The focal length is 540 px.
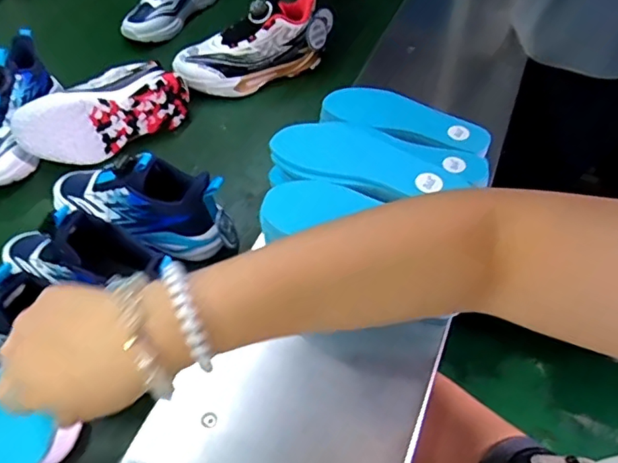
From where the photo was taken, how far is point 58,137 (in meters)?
0.709

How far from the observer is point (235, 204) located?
2.313 ft

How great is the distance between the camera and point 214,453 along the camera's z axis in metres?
0.710

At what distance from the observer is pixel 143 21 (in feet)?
2.941

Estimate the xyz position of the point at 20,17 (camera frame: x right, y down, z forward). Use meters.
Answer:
(-0.545, -0.405, 1.010)

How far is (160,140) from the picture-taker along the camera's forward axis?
0.783 meters

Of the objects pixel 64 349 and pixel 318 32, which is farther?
pixel 318 32

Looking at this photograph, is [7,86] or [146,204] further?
[7,86]

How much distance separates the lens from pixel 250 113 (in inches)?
32.68

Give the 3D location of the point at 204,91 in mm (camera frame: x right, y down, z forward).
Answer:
(-161, -216, 827)

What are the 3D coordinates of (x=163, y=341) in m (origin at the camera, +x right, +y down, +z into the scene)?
(-0.075, 0.057, 0.276)

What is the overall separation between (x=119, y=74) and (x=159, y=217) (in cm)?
28.0

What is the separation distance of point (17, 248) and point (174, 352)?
0.422m

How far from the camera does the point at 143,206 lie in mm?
603

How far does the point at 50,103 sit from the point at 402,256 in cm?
57.8

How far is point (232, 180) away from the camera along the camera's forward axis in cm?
71.5

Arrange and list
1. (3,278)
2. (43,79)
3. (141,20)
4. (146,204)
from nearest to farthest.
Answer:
1. (3,278)
2. (146,204)
3. (43,79)
4. (141,20)

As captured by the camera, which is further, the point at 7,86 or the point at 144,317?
the point at 7,86

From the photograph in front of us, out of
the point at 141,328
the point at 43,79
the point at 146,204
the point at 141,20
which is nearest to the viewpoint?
the point at 141,328

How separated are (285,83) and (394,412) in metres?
0.523

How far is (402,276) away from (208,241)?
1.126 ft

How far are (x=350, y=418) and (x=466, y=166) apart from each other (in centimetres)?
34.4

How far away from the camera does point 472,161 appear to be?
65.0cm
